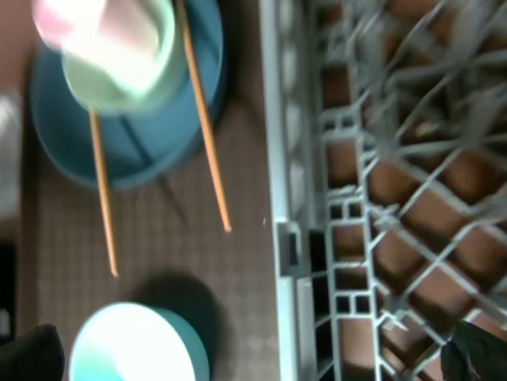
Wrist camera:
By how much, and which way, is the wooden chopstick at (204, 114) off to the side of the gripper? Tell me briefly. 0.033 m to the left, roughly.
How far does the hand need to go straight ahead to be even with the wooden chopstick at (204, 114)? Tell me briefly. Approx. 0.221 m.
